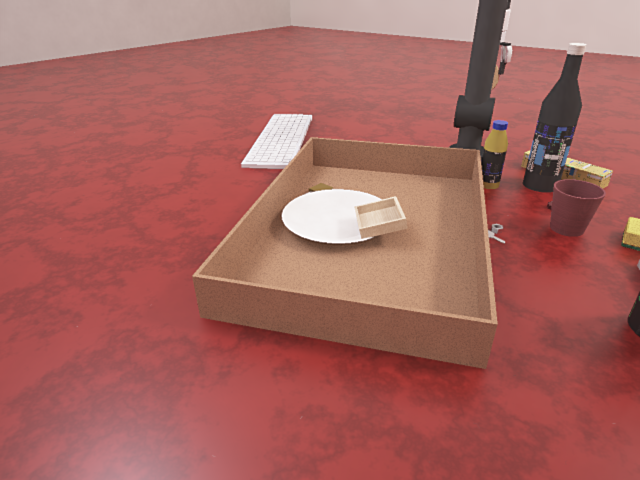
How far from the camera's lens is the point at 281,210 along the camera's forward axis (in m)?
0.938

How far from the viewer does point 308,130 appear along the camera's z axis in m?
1.397

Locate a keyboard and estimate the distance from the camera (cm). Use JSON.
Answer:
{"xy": [278, 142], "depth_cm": 125.6}

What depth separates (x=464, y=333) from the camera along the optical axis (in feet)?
1.803

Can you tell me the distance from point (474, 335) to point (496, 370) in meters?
0.063

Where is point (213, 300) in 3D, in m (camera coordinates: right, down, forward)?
(-0.150, 0.085, 0.634)

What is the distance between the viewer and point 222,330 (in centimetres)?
63.5

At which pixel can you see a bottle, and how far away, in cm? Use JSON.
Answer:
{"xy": [494, 155], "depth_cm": 97.9}

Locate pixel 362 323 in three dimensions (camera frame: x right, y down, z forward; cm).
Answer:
(5.5, 10.9, 58.4)

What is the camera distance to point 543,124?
37.19 inches

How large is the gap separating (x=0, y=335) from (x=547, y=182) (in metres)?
1.049

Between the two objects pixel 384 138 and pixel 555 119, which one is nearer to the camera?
pixel 555 119

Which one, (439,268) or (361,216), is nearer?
(439,268)

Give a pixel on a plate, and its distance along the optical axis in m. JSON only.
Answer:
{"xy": [326, 215], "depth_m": 0.908}

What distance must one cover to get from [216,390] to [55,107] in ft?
5.120

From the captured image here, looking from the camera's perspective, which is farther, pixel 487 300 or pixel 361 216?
pixel 361 216

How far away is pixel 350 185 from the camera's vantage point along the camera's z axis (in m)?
1.039

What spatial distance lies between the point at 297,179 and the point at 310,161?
0.356 feet

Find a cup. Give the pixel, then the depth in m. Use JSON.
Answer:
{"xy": [574, 209], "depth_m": 0.805}

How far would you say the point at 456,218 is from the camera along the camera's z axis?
899 millimetres

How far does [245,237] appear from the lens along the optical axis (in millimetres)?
771
